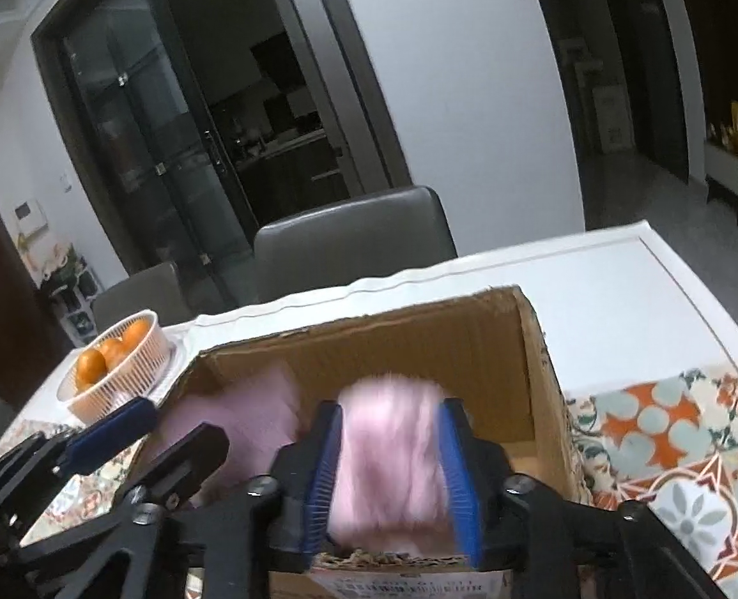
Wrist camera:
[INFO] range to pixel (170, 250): 73.6 inches
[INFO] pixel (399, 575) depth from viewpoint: 4.3 inches
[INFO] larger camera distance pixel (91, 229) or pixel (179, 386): Pixel (91, 229)
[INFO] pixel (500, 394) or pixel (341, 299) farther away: Pixel (341, 299)
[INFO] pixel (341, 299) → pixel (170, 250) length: 64.5 inches
